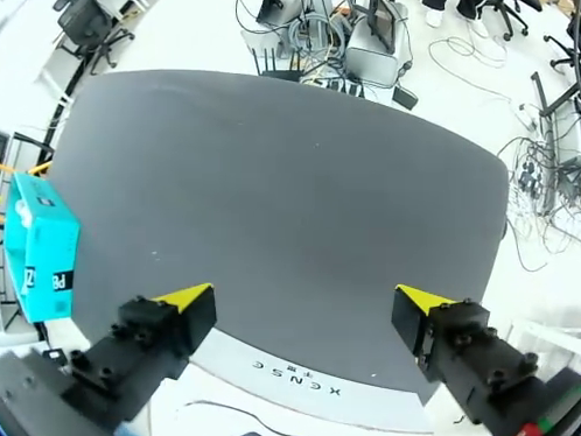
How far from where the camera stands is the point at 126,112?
1.461ft

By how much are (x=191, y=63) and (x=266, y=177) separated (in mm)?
1630

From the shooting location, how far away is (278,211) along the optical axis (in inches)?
13.46

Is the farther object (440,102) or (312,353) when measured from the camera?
(440,102)

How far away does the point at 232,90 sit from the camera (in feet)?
1.251

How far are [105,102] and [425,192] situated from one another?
778mm

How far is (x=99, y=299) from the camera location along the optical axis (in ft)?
1.347

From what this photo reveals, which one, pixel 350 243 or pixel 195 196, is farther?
pixel 195 196

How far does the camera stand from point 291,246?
0.334 metres

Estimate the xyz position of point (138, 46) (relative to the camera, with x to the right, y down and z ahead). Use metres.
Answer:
(-1.539, -1.654, 1.624)

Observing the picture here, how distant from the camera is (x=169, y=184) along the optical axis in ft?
1.272

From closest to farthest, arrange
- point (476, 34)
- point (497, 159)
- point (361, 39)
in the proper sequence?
1. point (497, 159)
2. point (361, 39)
3. point (476, 34)

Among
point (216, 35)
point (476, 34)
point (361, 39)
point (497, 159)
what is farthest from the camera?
point (216, 35)

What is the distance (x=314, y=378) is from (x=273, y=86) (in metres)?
0.448

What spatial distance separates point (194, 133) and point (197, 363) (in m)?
0.356

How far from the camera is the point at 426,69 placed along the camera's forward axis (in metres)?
1.022

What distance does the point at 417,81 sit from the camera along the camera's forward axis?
103.1 centimetres

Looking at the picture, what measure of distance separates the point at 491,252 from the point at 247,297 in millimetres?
368

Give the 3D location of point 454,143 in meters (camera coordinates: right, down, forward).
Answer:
(0.245, -0.108, 0.297)

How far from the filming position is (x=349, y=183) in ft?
1.066

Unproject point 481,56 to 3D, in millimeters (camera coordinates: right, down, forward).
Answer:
(1210, -1011, 942)

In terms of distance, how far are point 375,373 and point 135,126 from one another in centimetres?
63.6

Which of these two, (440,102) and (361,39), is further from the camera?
(440,102)
